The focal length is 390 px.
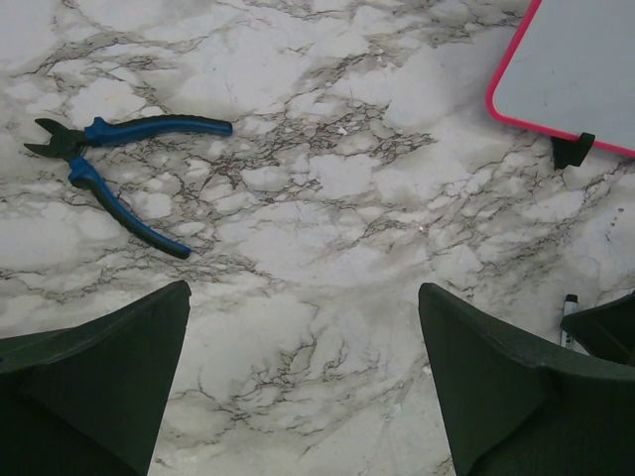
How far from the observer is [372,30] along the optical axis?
37.7 cm

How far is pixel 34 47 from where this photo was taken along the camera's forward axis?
0.32 metres

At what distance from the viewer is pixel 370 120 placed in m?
0.36

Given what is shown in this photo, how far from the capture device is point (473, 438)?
9.7cm

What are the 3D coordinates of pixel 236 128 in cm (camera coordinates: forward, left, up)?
(33.6, 7.3, 9.9)

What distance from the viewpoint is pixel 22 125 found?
0.30m

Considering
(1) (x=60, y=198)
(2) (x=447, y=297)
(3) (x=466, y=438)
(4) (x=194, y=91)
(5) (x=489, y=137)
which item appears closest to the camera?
(3) (x=466, y=438)

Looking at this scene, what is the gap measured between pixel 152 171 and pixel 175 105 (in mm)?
61

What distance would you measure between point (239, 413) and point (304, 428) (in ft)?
0.17

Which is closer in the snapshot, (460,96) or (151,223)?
(151,223)

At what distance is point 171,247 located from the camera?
0.29m

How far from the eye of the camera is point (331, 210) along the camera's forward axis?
1.110 ft

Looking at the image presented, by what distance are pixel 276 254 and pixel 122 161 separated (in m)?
0.15

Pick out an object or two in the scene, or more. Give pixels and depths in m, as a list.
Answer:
- black clip [574,149]: 0.364 m

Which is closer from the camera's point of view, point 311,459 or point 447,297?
point 447,297

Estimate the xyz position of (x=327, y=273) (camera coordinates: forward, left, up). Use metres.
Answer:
(0.329, -0.006, -0.026)

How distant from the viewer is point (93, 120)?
0.32 metres

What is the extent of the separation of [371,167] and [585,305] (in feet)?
0.80
